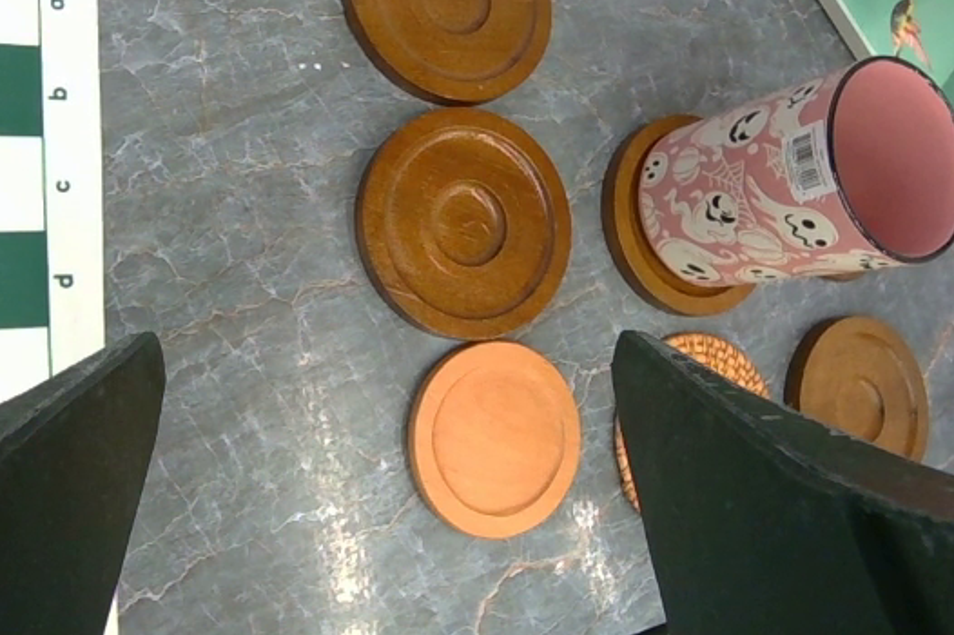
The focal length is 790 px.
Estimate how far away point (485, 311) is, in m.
0.367
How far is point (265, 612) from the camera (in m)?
0.320
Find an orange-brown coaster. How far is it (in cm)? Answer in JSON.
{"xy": [856, 378], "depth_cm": 45.8}
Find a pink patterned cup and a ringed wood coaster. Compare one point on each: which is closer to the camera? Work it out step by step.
Pink patterned cup: pixel (809, 185), depth ≈ 30.8 cm
Ringed wood coaster: pixel (494, 414), depth ≈ 36.4 cm
Compare the depths: 30.8 < 36.4
Closer: pink patterned cup
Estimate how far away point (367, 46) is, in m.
0.362
